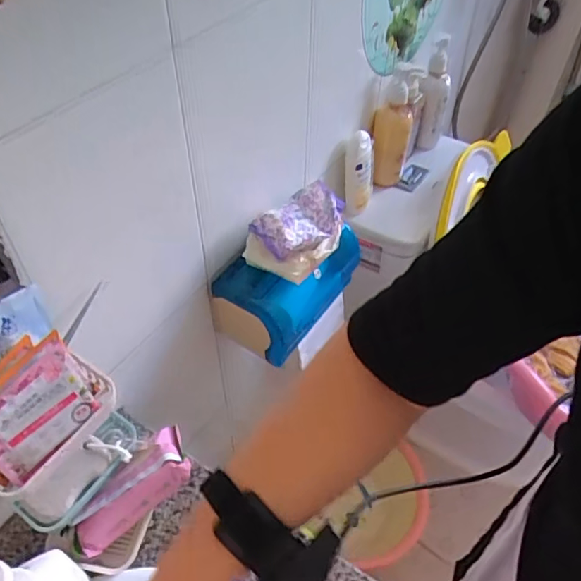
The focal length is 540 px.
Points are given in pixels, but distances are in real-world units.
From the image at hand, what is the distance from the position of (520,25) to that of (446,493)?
1251mm

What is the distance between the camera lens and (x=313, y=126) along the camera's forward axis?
3.912ft

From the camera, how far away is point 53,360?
465 millimetres

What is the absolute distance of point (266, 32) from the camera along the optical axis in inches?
27.15

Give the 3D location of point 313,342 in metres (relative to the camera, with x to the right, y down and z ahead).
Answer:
(0.040, 0.090, 0.927)

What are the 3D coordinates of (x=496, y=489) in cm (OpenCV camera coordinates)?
(50.5, 49.0, 131.8)

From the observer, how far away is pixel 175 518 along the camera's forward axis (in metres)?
0.62

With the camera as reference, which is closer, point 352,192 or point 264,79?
point 264,79

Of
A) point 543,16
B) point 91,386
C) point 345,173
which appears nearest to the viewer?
point 91,386

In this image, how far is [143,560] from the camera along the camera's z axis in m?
0.59

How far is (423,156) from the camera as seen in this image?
1165mm

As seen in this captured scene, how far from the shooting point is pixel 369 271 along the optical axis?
1073mm

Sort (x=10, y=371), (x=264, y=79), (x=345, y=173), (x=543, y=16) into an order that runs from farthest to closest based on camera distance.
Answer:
1. (x=543, y=16)
2. (x=345, y=173)
3. (x=264, y=79)
4. (x=10, y=371)

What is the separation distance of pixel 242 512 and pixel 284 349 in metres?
0.44

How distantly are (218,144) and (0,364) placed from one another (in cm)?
65.9

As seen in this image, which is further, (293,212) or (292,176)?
(292,176)

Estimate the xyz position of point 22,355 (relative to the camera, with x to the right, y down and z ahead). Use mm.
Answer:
(-232, 56, 464)

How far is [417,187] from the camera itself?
1.09m

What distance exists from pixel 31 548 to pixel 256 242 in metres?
0.46

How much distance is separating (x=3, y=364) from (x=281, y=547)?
0.28 meters

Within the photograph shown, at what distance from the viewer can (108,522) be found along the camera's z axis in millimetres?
561

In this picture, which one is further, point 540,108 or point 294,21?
point 540,108

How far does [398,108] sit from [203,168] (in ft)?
1.29
